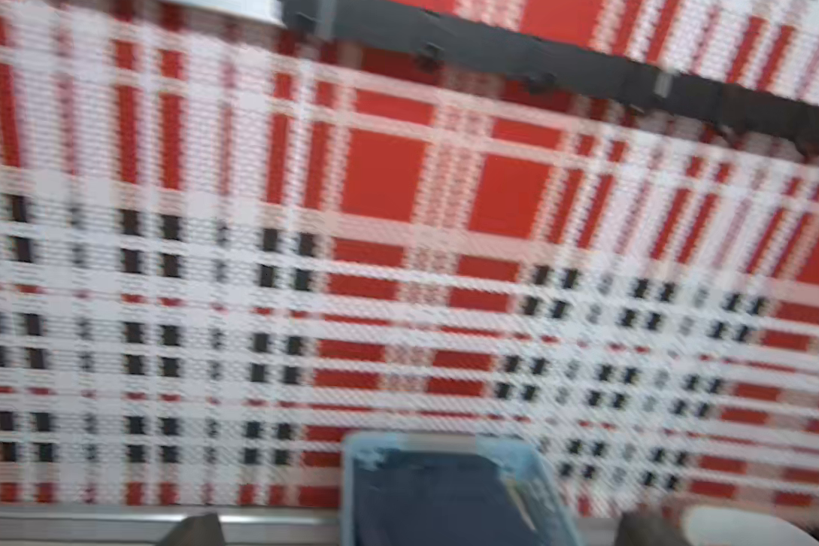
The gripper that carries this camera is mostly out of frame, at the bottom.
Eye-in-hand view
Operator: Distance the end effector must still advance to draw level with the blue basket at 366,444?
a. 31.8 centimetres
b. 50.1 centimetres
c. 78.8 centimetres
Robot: a.
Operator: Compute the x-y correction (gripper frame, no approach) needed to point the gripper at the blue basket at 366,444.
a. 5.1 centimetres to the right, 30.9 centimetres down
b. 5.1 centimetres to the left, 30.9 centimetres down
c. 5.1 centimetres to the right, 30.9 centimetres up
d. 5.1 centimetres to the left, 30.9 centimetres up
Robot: b.
